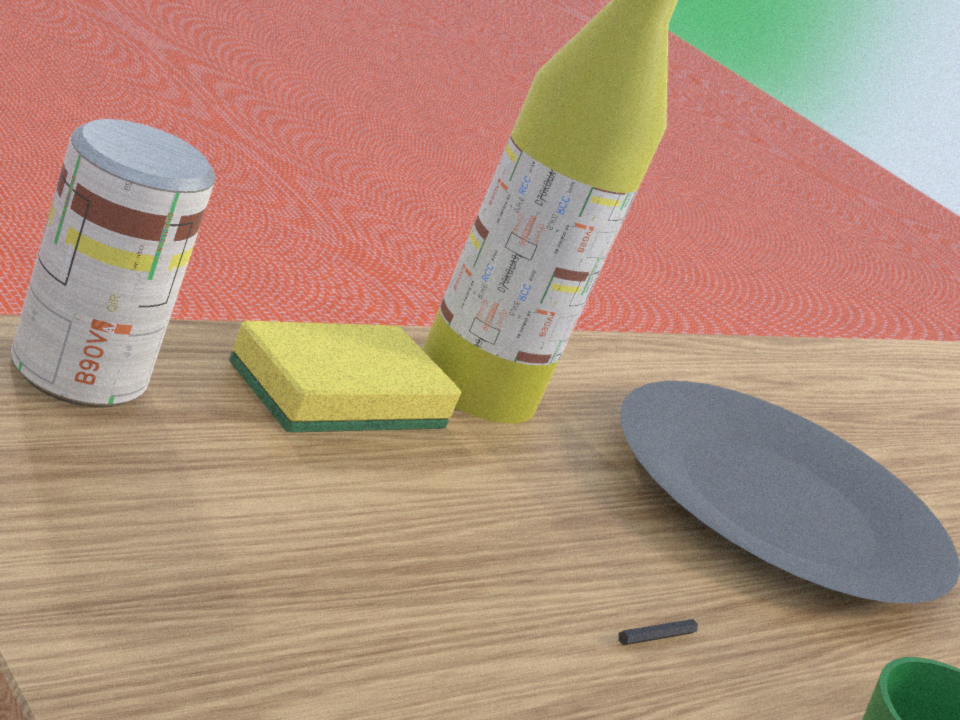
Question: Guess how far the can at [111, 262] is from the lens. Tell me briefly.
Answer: The can at [111, 262] is at a depth of 65.2 centimetres.

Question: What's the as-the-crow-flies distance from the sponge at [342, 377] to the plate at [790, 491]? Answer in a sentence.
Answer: In the real scene, the sponge at [342, 377] and the plate at [790, 491] are separated by 30.4 centimetres, point to point.

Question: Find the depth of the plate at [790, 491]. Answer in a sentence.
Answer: The camera sees the plate at [790, 491] at a depth of 89.7 centimetres.

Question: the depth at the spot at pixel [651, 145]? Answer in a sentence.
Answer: From the viewpoint of this photo, the spot at pixel [651, 145] is 77.9 centimetres away.

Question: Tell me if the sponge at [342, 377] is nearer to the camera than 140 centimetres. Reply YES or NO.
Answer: YES.

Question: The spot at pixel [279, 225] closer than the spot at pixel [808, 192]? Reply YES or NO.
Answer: YES.

